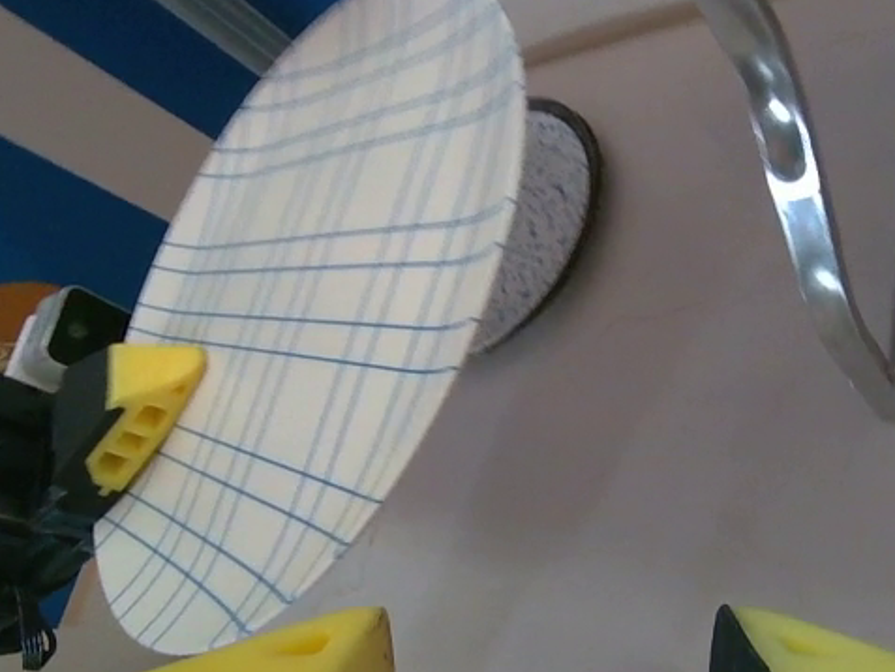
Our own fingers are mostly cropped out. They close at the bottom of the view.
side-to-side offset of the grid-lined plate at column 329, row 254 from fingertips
7.7 centimetres to the left.

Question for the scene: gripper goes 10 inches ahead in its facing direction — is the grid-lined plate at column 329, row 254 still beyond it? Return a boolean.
False

